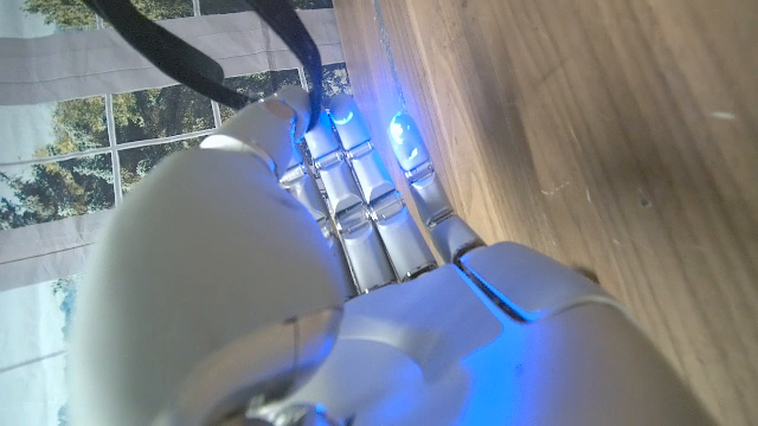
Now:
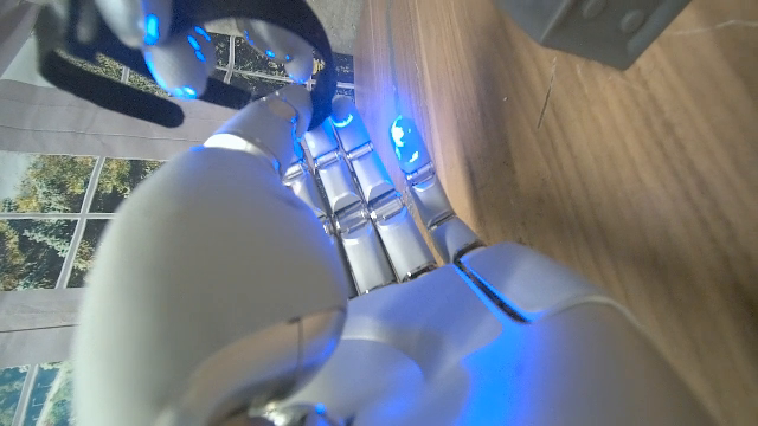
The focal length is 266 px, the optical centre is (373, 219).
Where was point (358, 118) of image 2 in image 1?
moved
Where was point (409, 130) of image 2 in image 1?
moved
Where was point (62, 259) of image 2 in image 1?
[111, 186]
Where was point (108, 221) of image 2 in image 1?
[135, 149]
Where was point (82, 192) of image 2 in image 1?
[104, 128]
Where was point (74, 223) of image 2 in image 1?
[108, 155]
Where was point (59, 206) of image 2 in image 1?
[92, 143]
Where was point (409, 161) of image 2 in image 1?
moved
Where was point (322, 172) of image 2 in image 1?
moved
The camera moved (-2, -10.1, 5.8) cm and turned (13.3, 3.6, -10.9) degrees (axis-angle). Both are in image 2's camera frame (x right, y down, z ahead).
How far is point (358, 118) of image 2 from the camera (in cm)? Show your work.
Match in image 1: it moved, so can't triangulate
Depth by eye ≈ 13.6 cm
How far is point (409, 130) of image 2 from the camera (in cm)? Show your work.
Match in image 1: it moved, so can't triangulate
Depth by eye ≈ 13.0 cm
